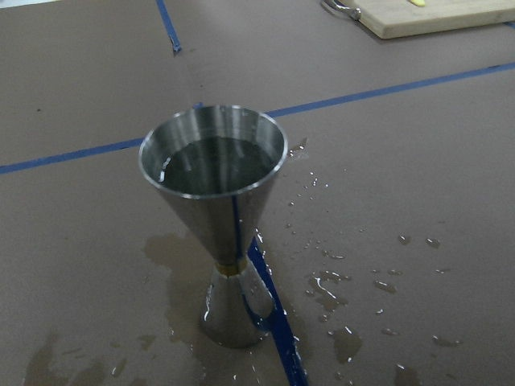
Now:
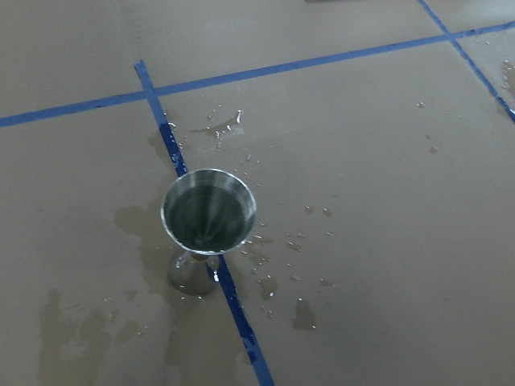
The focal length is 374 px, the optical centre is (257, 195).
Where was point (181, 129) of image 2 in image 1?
hidden
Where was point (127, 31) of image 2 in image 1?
[191, 82]
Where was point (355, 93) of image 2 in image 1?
[451, 113]
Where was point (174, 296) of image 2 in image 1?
[204, 347]
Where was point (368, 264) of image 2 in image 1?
[513, 317]
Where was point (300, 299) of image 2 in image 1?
[401, 367]
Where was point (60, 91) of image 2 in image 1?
[116, 131]
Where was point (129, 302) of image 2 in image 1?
[142, 352]
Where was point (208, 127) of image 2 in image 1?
hidden
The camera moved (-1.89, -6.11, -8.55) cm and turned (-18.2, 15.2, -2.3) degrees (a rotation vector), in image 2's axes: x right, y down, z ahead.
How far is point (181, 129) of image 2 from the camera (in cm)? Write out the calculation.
Same point in image 1: hidden, so can't triangulate
Estimated depth ≈ 34.3 cm
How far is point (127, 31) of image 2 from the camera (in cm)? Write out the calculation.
Same point in image 1: (191, 82)
Lens distortion: small
With the camera's turn undone = (191, 82) rotated by (18.2, -15.2, 2.3) degrees = (66, -94)
Disparity in y = -94 - 31 = -125 px
Pixels from centre = -94 - 195 = -289 px
Depth = (focal length · move down - pixels from centre · move ahead) / disparity = (374 · (-6.11) - (-289) · (-8.55)) / (-125) = (-2285.14 - 2470.95) / (-125) = -4756.09 / (-125) = 38.0 cm
